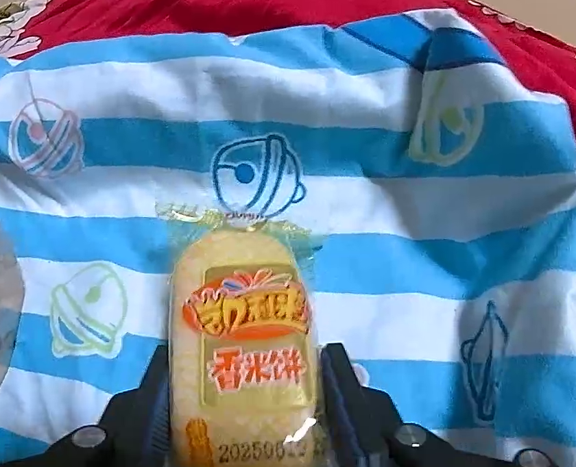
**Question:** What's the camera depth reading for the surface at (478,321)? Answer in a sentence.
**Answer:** The surface at (478,321) appears at a camera distance of 5 in.

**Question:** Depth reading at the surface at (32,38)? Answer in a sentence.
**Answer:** In camera coordinates, the surface at (32,38) has a depth of 9 in.

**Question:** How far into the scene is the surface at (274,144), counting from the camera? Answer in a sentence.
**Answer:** From the viewpoint of this photo, the surface at (274,144) is 6 in away.

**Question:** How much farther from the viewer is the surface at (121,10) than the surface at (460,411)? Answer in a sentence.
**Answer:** Measured from the camera, the surface at (121,10) sits behind the surface at (460,411) by 4 in.

